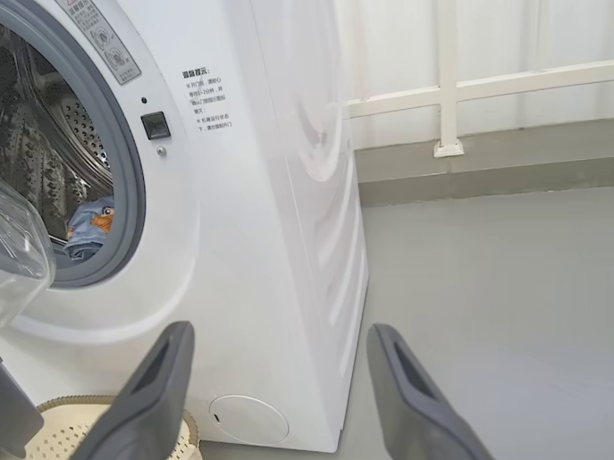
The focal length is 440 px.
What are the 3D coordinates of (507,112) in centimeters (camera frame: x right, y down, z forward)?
(47.4, -27.8, 110.1)

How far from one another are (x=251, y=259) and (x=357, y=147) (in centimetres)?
85.0

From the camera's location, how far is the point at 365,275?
2.493 ft

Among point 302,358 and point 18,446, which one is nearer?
point 18,446

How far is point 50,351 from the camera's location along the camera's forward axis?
1.760 feet

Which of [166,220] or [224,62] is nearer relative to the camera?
[224,62]

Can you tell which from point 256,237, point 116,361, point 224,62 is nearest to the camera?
point 224,62

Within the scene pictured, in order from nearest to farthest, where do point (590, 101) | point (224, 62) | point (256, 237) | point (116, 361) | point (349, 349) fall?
1. point (224, 62)
2. point (256, 237)
3. point (116, 361)
4. point (349, 349)
5. point (590, 101)

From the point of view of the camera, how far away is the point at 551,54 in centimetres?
99.3

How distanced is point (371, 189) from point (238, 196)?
721 mm

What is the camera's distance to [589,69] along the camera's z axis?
0.97 metres

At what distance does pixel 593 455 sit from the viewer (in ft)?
1.59

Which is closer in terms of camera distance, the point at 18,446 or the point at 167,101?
the point at 18,446

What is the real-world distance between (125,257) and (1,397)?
230mm

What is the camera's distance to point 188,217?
40.2cm

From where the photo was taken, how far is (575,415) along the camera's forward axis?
53.1 centimetres

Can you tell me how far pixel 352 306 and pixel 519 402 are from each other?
0.24 m

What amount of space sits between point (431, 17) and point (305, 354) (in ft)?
2.78

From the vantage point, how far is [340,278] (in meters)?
0.58

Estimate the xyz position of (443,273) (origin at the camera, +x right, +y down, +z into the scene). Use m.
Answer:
(0.250, 0.082, 0.822)

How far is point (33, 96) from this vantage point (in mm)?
669

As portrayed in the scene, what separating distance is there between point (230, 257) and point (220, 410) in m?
0.24

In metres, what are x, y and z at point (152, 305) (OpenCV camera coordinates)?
(-0.171, 0.085, 0.472)
